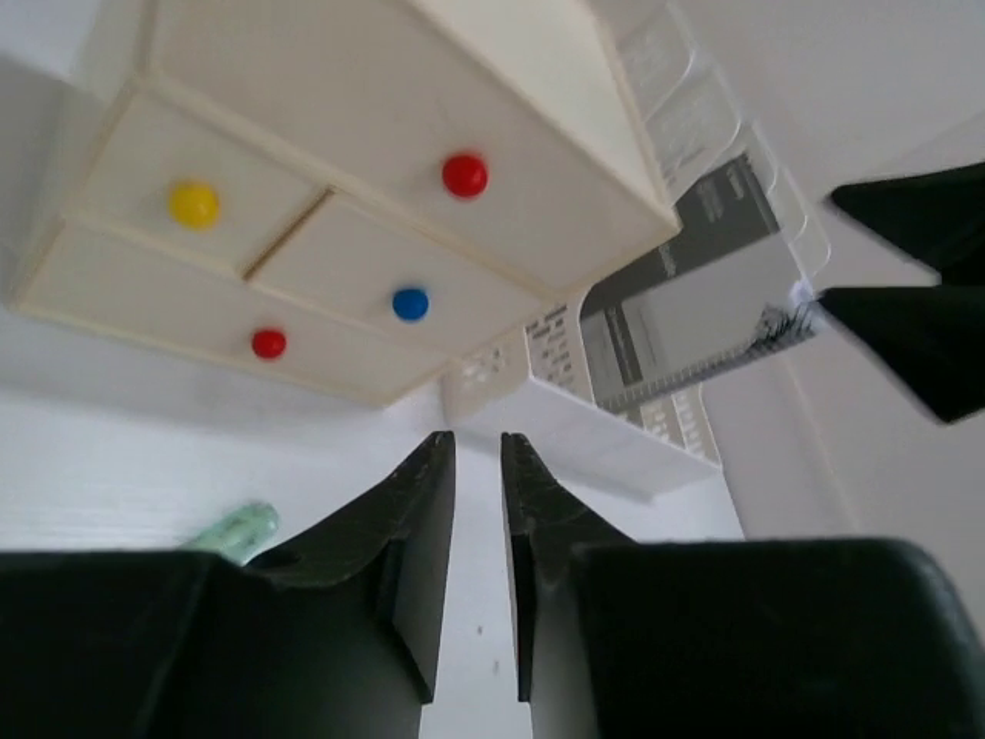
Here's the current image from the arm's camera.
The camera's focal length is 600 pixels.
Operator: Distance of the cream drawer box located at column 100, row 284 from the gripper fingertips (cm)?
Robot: 23.0 centimetres
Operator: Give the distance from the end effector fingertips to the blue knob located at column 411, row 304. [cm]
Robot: 17.9 centimetres
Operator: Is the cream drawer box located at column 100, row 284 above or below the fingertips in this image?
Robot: above
